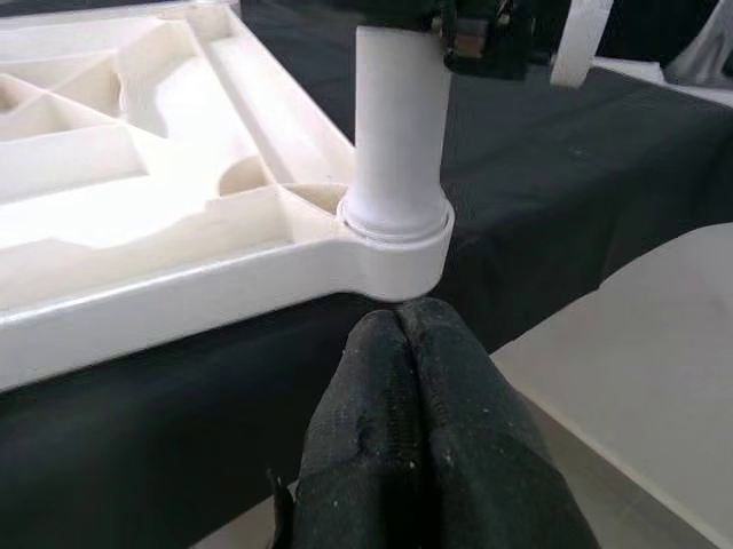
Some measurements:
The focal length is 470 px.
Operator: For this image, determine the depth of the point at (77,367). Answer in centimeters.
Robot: I'd estimate 19.3 cm.
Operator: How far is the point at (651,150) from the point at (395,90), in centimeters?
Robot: It comes to 27.2 cm.
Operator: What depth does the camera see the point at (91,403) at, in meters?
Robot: Depth: 0.188 m.
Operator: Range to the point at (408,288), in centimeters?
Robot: It's about 22.5 cm away.
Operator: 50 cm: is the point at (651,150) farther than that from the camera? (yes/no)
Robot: no
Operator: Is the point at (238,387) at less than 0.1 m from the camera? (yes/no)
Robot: no
